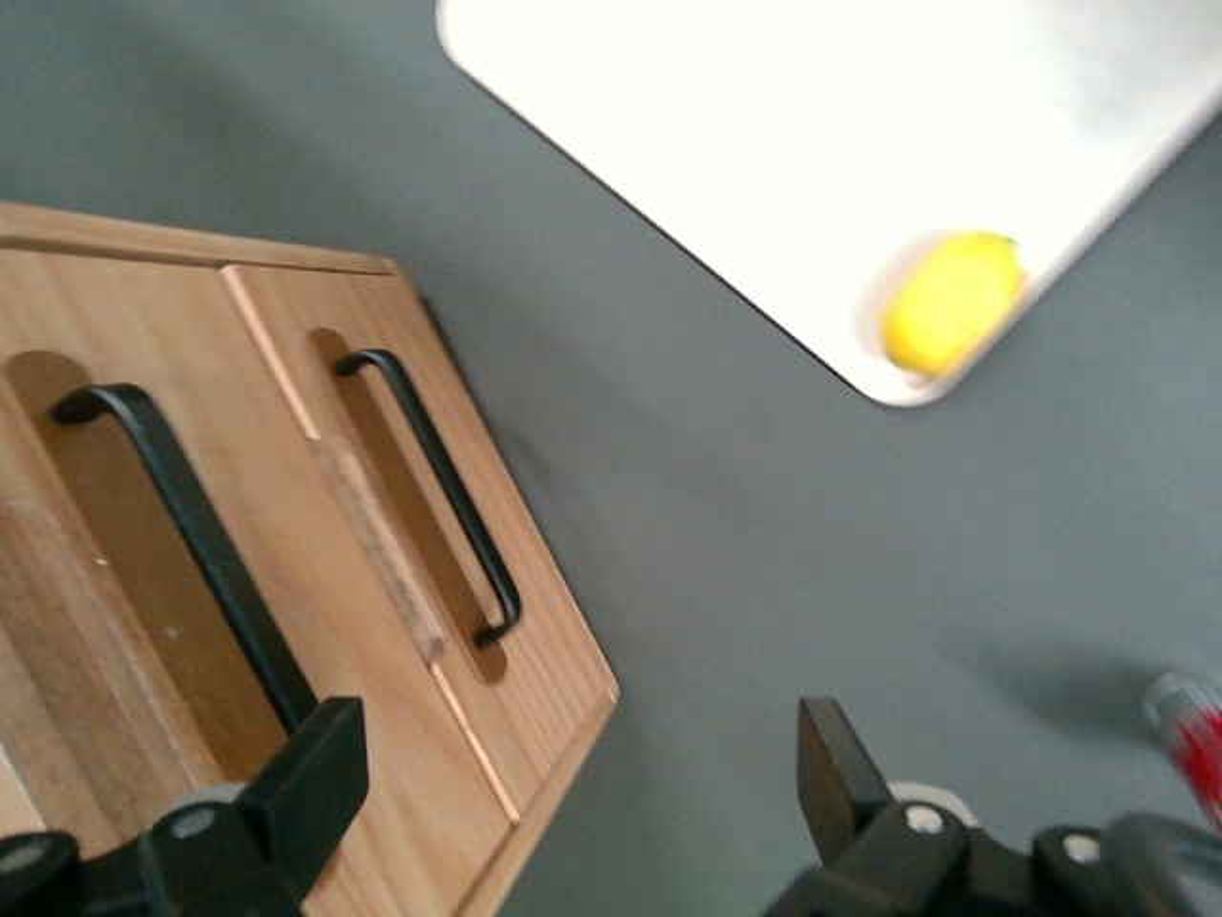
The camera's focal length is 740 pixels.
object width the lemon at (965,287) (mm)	51
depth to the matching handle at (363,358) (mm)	383
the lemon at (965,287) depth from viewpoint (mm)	372
